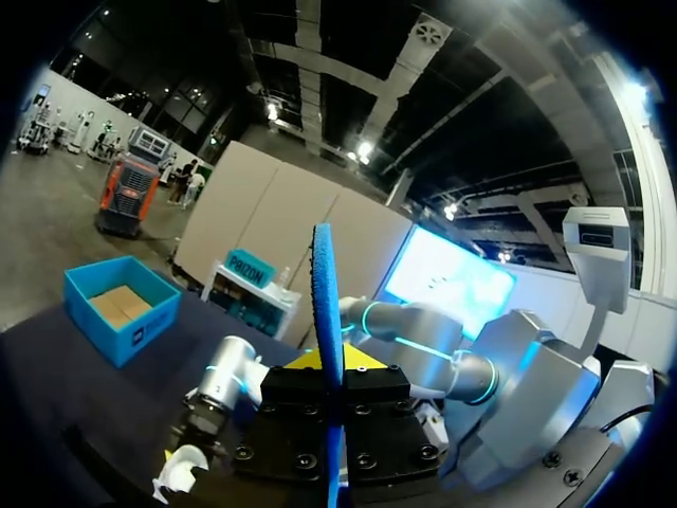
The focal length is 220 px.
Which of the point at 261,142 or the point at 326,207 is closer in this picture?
the point at 326,207

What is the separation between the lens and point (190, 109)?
4.62 meters

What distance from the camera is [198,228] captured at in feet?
7.58

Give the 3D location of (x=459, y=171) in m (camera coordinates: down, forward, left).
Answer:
(-2.113, 4.536, -2.971)

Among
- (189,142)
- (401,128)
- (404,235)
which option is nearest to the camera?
(404,235)

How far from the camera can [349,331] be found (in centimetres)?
71.1

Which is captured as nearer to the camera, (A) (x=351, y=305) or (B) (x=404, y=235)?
(A) (x=351, y=305)

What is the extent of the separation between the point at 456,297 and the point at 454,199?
505.3 cm

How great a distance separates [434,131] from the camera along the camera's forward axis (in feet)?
12.53

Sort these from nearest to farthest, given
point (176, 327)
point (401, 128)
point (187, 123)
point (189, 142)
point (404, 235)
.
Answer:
point (176, 327) < point (404, 235) < point (401, 128) < point (187, 123) < point (189, 142)

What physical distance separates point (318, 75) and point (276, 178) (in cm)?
359.0

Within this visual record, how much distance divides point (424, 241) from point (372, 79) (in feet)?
11.28

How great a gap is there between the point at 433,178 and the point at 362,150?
2.14 metres

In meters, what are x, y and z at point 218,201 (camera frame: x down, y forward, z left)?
(-0.673, 2.291, 1.381)

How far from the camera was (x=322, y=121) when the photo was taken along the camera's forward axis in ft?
18.36

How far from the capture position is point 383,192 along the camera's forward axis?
266.08 inches

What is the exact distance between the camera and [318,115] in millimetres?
5413

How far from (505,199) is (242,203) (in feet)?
18.17

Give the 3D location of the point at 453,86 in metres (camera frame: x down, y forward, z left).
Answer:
(-2.830, 2.458, -1.904)

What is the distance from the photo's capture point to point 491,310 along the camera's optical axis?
148.1cm

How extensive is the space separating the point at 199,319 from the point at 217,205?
1.89m

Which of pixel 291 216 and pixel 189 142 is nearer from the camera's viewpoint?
pixel 291 216

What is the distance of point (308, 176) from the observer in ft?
7.37
